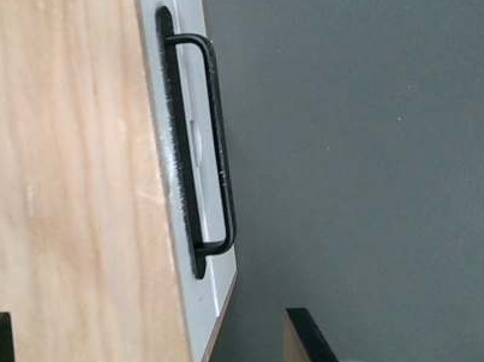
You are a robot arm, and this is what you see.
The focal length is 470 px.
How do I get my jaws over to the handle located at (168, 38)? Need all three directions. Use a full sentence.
Reaching the handle located at (168, 38) means the fingers travel 3mm to the right, 135mm up and 172mm forward.

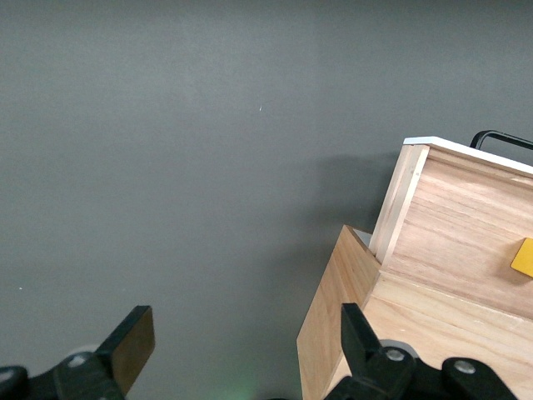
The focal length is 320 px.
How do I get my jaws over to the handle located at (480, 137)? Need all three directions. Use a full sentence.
Reaching the handle located at (480, 137) means the fingers travel 283mm to the right, 126mm up and 262mm forward.

